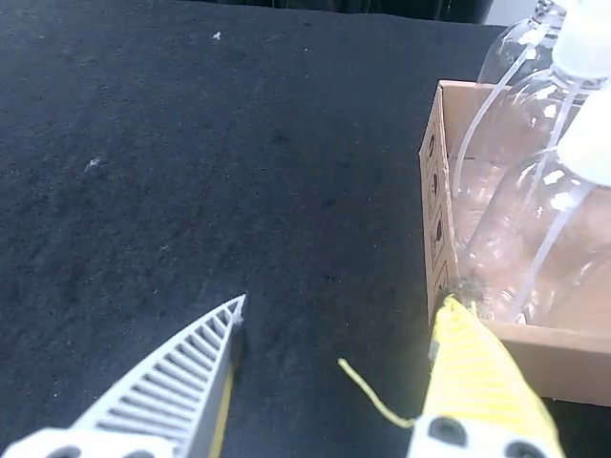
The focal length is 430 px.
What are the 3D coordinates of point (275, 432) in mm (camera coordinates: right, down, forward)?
(-7, 82, 171)

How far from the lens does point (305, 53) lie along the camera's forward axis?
327 mm

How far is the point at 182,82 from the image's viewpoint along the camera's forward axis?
309mm

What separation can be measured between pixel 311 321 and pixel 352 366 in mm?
27

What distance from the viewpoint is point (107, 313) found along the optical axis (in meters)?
0.200

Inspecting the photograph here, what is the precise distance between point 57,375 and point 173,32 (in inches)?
10.70

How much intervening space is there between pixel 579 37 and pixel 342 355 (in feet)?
0.483

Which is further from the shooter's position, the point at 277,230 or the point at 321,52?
the point at 321,52

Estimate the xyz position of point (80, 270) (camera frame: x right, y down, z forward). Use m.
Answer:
(-0.105, 0.023, 0.214)

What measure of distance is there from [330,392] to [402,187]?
0.121 meters

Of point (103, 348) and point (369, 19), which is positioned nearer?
point (103, 348)

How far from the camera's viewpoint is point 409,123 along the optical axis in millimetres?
278

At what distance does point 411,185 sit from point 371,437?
13.5 centimetres

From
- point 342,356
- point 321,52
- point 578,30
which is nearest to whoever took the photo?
point 578,30

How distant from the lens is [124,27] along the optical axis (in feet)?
1.157

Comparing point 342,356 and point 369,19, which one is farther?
point 369,19

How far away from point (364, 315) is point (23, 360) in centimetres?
15.0

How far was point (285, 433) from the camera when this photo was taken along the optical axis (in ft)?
0.562

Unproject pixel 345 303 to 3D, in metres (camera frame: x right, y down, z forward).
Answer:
(0.024, 0.038, 0.204)

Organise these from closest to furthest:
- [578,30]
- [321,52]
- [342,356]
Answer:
[578,30]
[342,356]
[321,52]

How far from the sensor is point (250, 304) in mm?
203

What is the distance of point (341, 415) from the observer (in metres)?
0.176

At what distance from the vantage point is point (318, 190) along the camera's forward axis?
24.4cm
